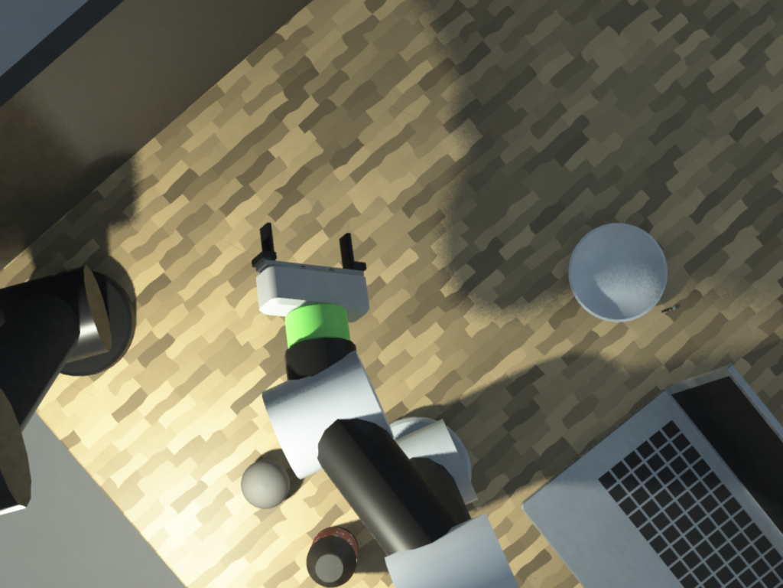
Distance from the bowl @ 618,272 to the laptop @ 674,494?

Approximately 0.3 m

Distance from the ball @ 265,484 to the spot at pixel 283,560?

Approximately 0.1 m

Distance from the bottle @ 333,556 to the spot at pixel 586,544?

Approximately 0.3 m

